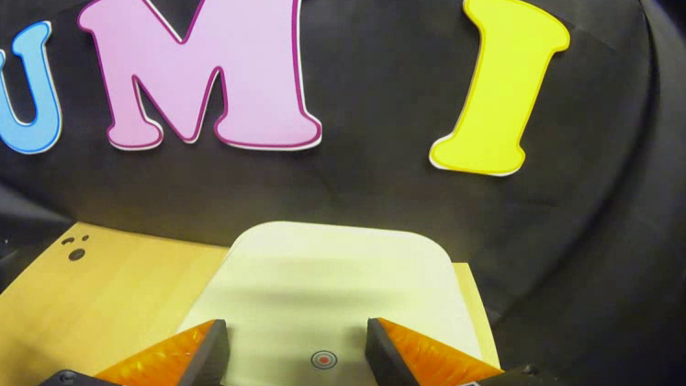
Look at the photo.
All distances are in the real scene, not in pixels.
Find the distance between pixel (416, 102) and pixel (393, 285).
247 mm
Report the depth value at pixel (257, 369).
139 mm
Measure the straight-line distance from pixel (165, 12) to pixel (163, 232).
539 mm
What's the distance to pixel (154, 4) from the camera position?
234 mm
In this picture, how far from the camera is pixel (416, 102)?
343 mm
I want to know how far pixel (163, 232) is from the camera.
587 mm
